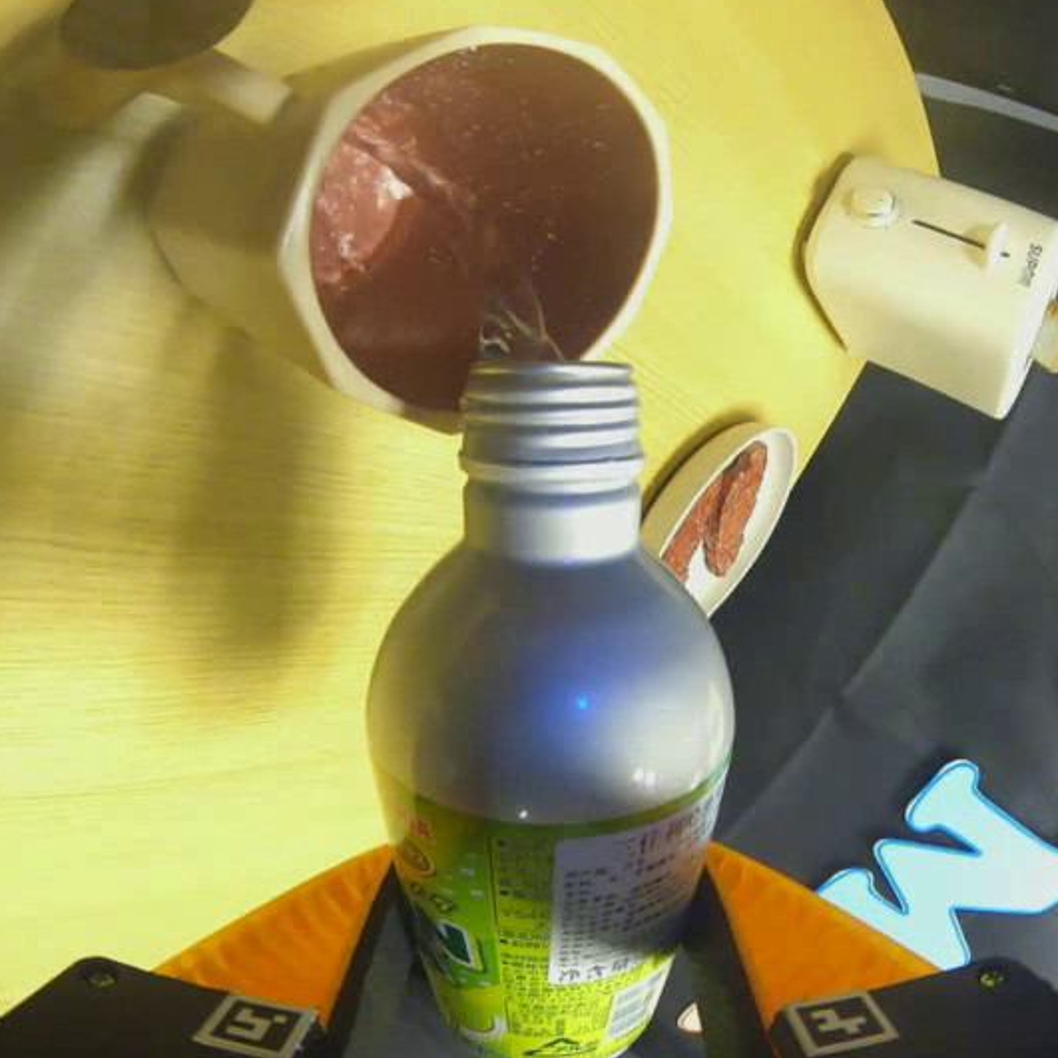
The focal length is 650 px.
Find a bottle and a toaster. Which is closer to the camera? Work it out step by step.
Bottle: pixel (548, 726), depth ≈ 8.5 cm
Toaster: pixel (935, 281), depth ≈ 29.2 cm
Compare the depths: 8.5 < 29.2
Closer: bottle
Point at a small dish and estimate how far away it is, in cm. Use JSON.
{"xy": [722, 513], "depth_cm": 48.0}
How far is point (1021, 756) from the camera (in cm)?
56.2
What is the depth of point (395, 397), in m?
0.128
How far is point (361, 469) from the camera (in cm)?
26.0
